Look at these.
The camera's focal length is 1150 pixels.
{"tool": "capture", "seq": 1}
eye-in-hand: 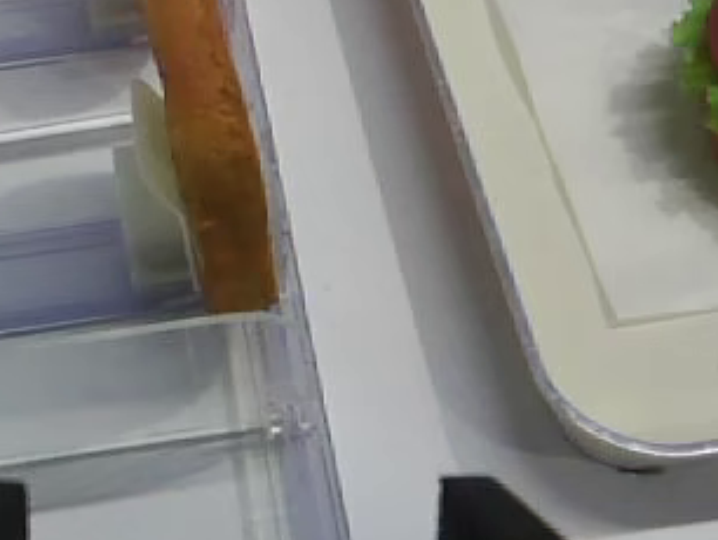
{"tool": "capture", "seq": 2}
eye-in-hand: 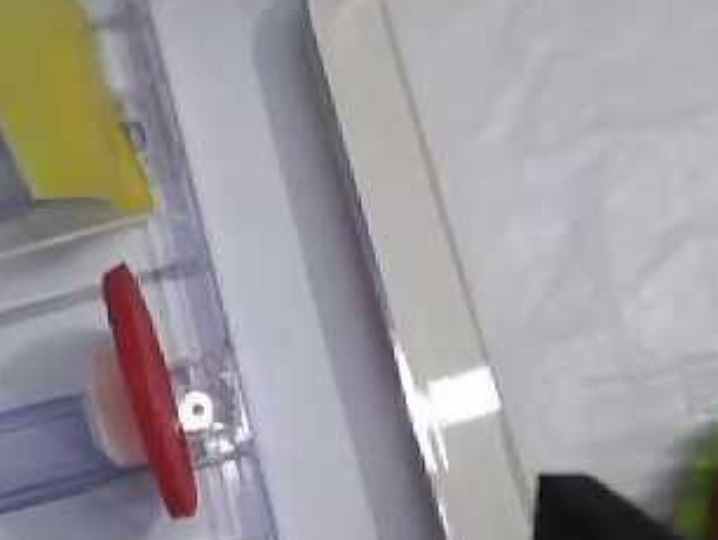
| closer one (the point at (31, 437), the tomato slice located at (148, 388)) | The tomato slice located at (148, 388) |
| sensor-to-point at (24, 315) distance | 41.9 centimetres |
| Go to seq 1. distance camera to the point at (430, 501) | 30.1 centimetres |
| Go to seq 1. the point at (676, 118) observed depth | 37.5 centimetres |
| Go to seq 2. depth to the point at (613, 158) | 43.2 centimetres |
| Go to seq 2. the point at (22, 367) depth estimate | 41.4 centimetres |
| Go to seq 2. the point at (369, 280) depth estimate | 42.3 centimetres |
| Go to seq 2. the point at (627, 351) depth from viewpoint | 41.5 centimetres |
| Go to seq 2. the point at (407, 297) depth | 41.8 centimetres |
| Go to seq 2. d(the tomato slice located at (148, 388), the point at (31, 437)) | 8.2 centimetres |
